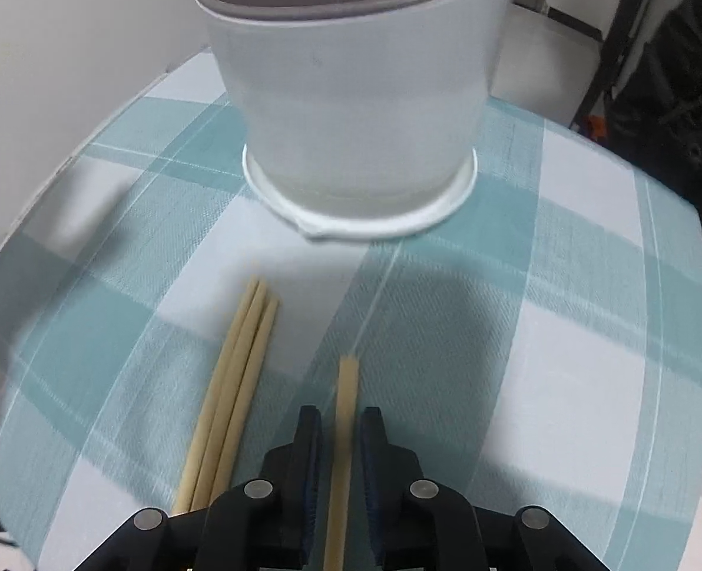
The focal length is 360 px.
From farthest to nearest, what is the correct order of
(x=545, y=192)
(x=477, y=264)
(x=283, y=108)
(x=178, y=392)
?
(x=545, y=192) → (x=477, y=264) → (x=178, y=392) → (x=283, y=108)

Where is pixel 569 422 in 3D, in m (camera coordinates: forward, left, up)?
(0.122, -0.091, -0.054)

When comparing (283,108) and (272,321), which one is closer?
(283,108)

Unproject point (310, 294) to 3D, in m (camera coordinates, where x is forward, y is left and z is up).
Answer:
(0.150, 0.017, -0.004)

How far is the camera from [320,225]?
0.16 metres

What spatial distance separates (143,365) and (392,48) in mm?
147

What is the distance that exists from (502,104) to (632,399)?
208 mm

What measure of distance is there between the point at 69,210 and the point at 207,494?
19.3cm

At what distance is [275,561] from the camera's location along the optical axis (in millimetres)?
60

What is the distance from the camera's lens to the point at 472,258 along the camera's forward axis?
0.522 feet

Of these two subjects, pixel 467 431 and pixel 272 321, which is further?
pixel 272 321

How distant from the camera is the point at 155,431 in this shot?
12.0cm

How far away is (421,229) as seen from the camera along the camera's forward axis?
0.17 m

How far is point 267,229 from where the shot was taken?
16.7cm

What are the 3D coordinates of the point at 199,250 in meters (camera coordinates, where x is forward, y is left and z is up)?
(0.161, 0.071, 0.018)

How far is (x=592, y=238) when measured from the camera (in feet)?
0.55

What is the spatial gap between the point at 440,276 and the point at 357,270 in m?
0.04

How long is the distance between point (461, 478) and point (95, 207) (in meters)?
0.24

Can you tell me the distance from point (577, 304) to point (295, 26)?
0.522 ft

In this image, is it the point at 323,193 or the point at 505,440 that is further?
the point at 323,193

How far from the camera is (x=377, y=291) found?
151 mm

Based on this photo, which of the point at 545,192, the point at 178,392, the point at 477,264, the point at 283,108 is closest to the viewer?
the point at 283,108

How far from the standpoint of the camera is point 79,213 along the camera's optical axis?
17.6 centimetres
